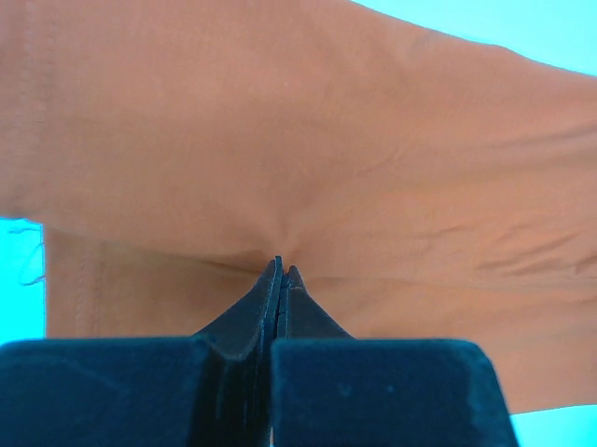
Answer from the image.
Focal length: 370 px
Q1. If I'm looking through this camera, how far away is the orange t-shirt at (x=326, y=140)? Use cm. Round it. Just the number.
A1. 15

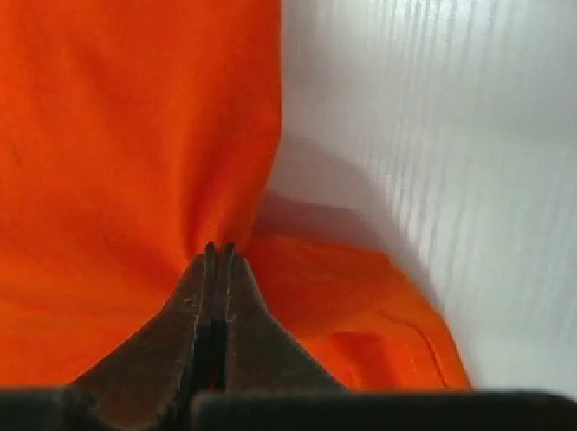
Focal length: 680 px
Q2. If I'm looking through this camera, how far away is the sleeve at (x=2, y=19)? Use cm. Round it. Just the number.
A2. 19

